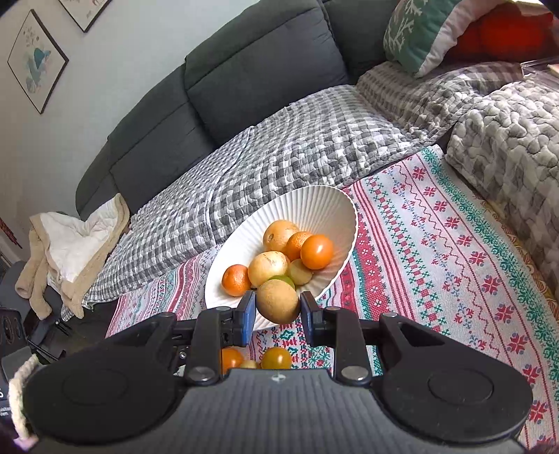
Operator: what's the real distance the point at column 127, row 153 to the point at column 367, row 383
[cm]
Robot: Approx. 129.2 centimeters
Operator: What's the straight distance from the point at column 123, row 194 over to the point at column 78, row 224 (cm)?
Robot: Approx. 53.2 centimeters
Operator: Tell me the distance from the camera to the point at column 298, row 112. [cm]
Robot: Approx. 64.4 centimeters
Operator: Could you estimate how far the point at column 127, row 153 is from the camera (cm)?
Robot: Approx. 103.2 centimeters
Operator: If you measured straight from the point at column 123, row 98 to the point at column 298, row 112 with a ruler, what would you get (cm)?
Robot: Approx. 101.6 centimeters
Operator: which of the point at column 367, row 383 and the point at column 123, row 98 does the camera see from farther away
Robot: The point at column 123, row 98
